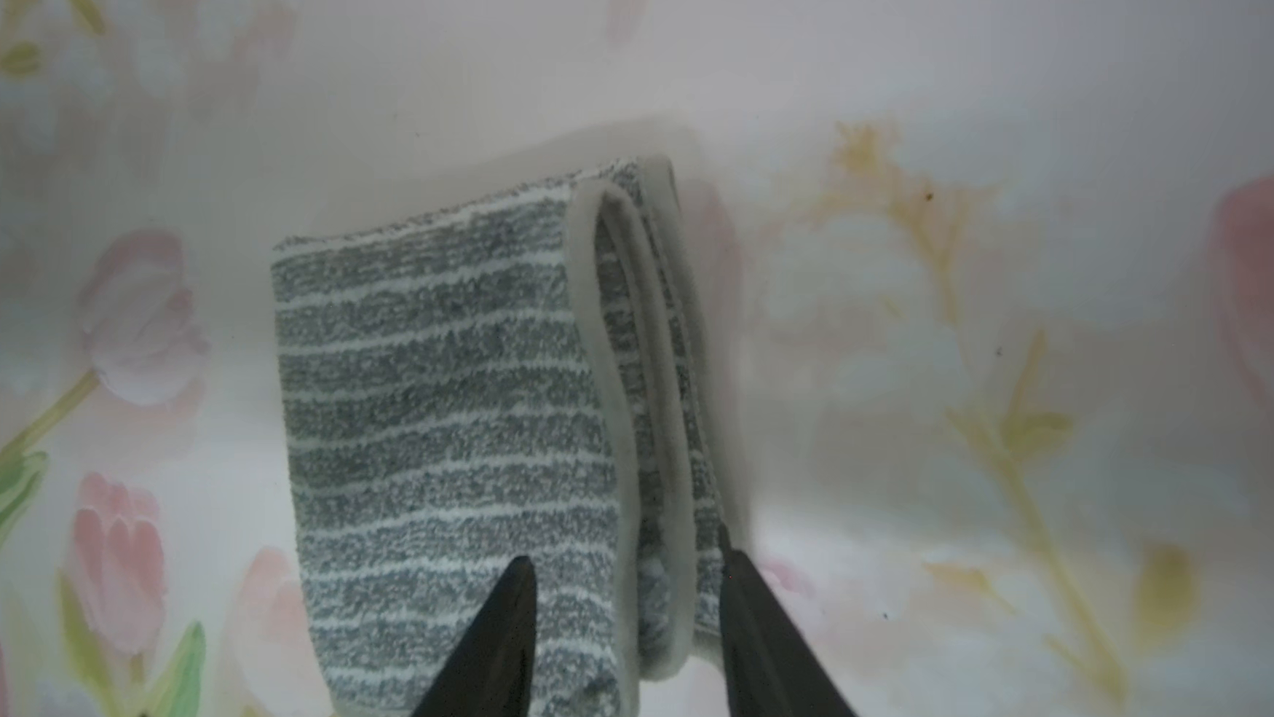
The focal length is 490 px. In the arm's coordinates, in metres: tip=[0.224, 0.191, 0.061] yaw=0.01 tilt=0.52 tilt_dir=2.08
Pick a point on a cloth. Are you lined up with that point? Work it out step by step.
Cloth: pixel (496, 398)
Going straight down, the gripper lands at: (665, 502)
Offset right in the picture ≈ -0.049 m
Offset up in the picture ≈ 0.024 m
Picture right, in the arm's axes = (cos(yaw), sin(yaw)) = (cos(0.01), sin(0.01)) = (1.000, 0.010)
Picture up, in the arm's axes = (-sin(yaw), cos(yaw)) = (-0.010, 1.000)
Move = offset right × picture right + offset up × picture up = -0.049 × (1.000, 0.010) + 0.024 × (-0.010, 1.000) = (-0.049, 0.024) m
New position = tip + move = (0.224, 0.191) + (-0.049, 0.024) = (0.175, 0.215) m
Distance to move = √((-0.049)² + 0.024²) = 0.055 m
Lined up (within 0.02 m)? 0.055 ≥ 0.02, so no
